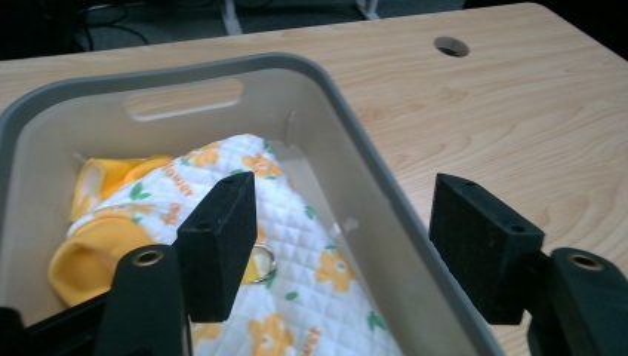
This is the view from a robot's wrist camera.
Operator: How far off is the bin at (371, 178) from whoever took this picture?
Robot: It's about 19.5 centimetres away.
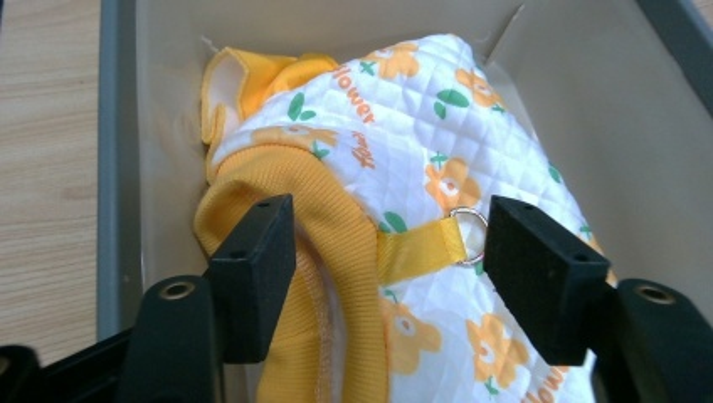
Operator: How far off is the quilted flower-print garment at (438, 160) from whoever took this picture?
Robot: It's about 16.8 centimetres away.
